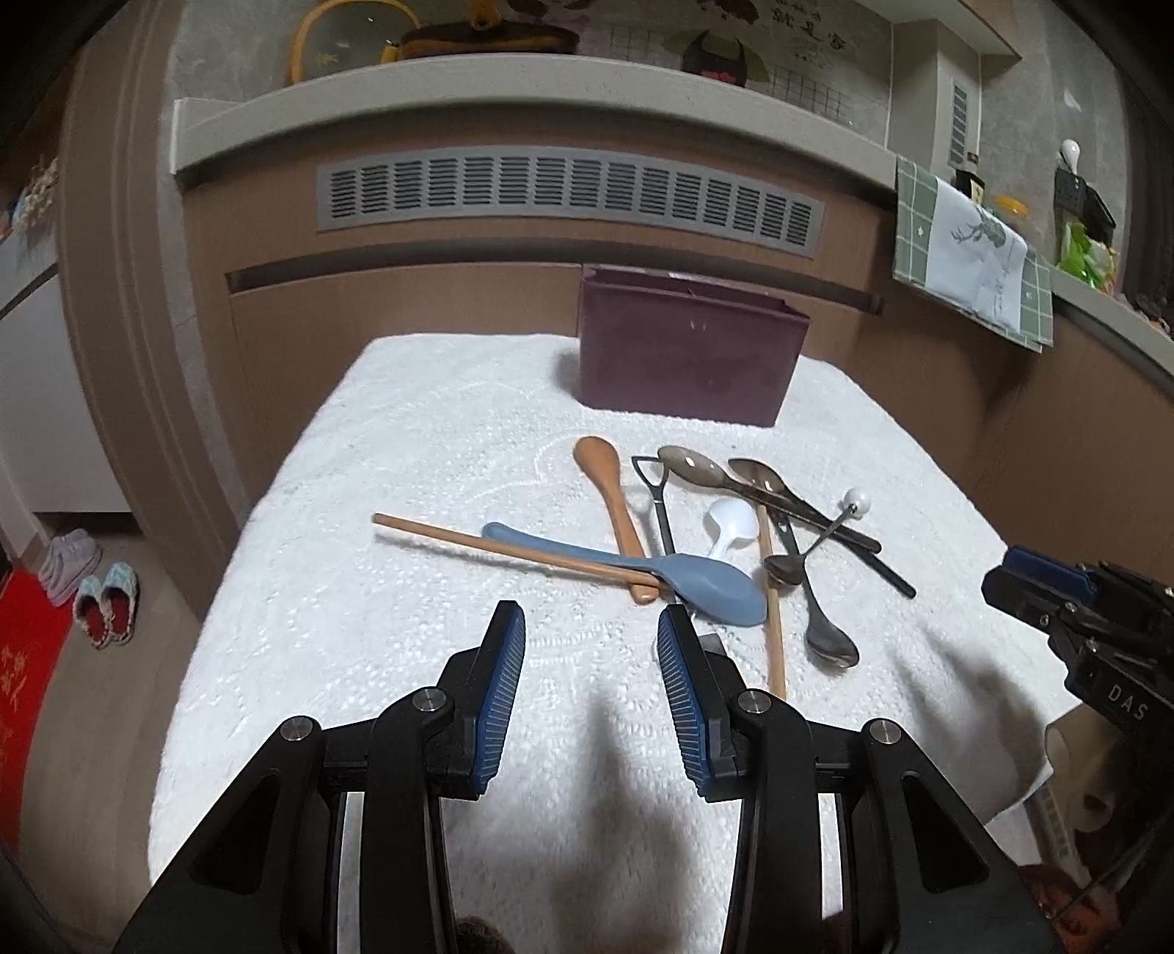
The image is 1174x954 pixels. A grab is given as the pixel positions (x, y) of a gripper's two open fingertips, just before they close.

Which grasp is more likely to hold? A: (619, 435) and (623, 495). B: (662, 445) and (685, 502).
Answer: B

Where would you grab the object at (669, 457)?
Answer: [[726, 515], [752, 473]]

